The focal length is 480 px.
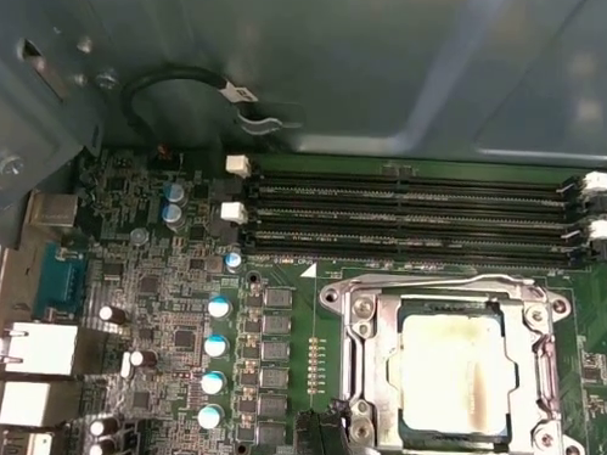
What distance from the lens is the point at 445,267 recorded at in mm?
204

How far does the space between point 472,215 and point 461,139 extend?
33mm

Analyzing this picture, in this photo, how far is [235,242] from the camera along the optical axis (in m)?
0.187

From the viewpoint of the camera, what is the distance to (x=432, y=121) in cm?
19.2

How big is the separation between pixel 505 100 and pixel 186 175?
0.432 ft

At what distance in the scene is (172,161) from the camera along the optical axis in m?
0.215

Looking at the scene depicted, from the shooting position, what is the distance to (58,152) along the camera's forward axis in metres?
0.155

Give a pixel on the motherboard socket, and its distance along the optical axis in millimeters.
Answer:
(355, 308), 194 millimeters

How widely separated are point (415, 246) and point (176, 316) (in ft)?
0.339

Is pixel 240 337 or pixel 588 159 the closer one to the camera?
pixel 240 337

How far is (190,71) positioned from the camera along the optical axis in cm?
16.0

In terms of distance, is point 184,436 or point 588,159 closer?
point 184,436

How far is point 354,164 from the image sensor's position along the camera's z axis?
216 mm

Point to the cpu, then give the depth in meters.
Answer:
(453, 372), 0.184 meters

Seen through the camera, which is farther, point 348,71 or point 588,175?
point 588,175

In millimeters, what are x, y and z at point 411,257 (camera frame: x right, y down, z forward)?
(45, 13, 203)

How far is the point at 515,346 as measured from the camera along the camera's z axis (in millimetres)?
189

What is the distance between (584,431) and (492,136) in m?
0.122

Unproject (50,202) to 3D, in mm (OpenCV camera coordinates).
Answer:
(-97, -10, 181)
